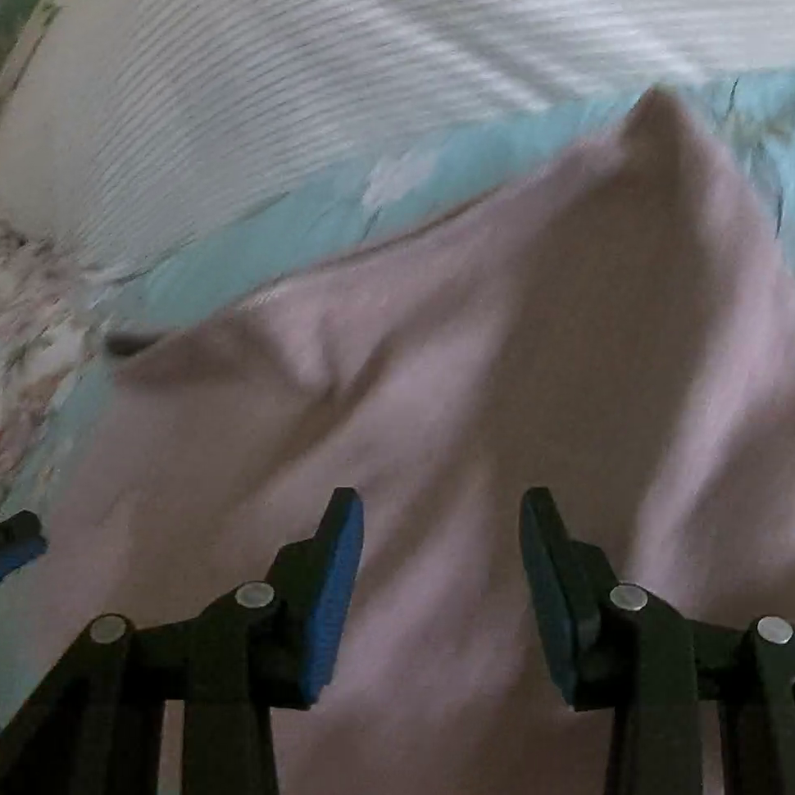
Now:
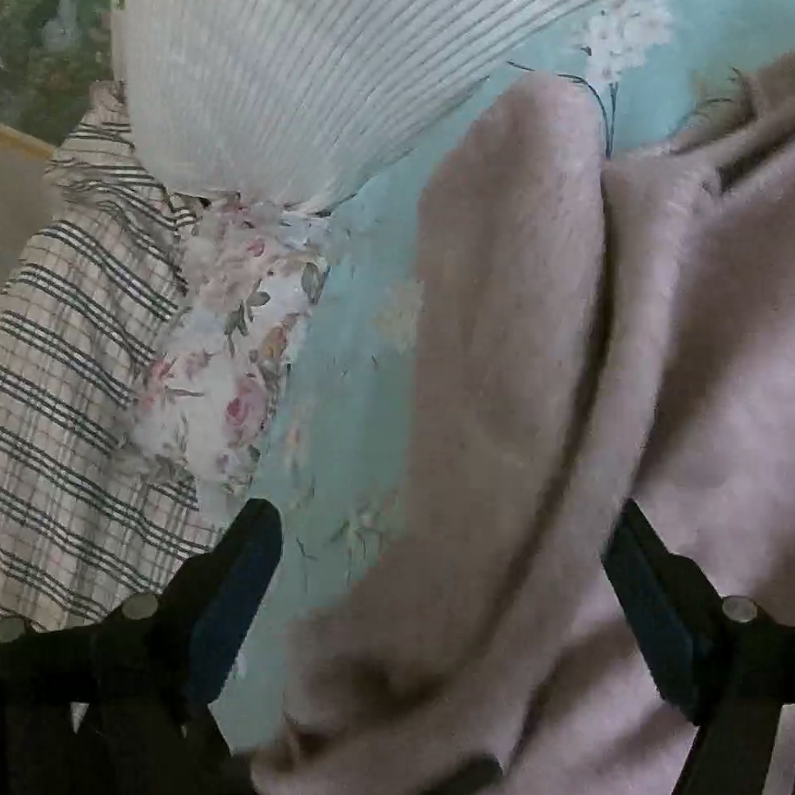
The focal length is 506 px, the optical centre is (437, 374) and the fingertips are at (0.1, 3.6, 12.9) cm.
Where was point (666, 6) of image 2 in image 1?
[432, 160]
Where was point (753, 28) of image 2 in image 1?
[483, 180]
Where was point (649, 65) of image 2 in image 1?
[404, 200]
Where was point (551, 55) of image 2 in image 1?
[342, 184]
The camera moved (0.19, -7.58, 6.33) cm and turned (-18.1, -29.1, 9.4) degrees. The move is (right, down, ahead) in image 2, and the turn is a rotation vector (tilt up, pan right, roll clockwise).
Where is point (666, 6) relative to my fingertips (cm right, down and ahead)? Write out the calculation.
Match in image 1: (432, 160)
Lens distortion: too large to triangulate
Estimated depth ≈ 18.3 cm
Right of the camera ≈ 11.5 cm
Down from the camera ≈ -18.4 cm
From the fingertips = (right, down, depth) − fingertips = (11.5, -18.4, 18.3) − (0.1, 3.6, 12.9) = (11.4, -22.0, 5.4) cm
If I closed now, would that point be between the fingertips? no
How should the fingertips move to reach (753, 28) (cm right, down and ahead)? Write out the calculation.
Match in image 1: (483, 180)
Lens distortion: too large to triangulate
Estimated depth ≈ 14.6 cm
Right of the camera ≈ 13.6 cm
Down from the camera ≈ -14.9 cm
From the fingertips = (right, down, depth) − fingertips = (13.6, -14.9, 14.6) − (0.1, 3.6, 12.9) = (13.5, -18.5, 1.7) cm
If I closed now, would that point be between the fingertips? no
